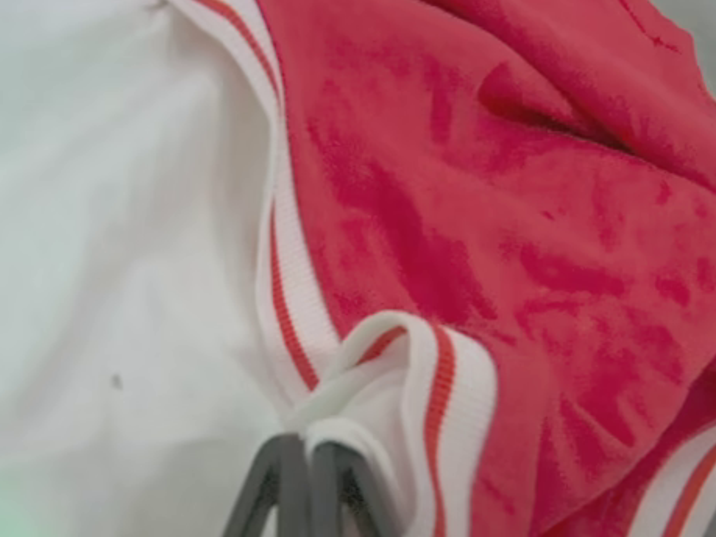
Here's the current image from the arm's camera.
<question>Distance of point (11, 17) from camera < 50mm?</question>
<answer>No</answer>
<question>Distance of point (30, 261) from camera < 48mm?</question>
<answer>No</answer>
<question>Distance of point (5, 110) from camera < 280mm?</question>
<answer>Yes</answer>
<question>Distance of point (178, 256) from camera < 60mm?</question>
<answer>No</answer>
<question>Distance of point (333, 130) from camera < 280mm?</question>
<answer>Yes</answer>
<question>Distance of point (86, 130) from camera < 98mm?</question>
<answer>No</answer>
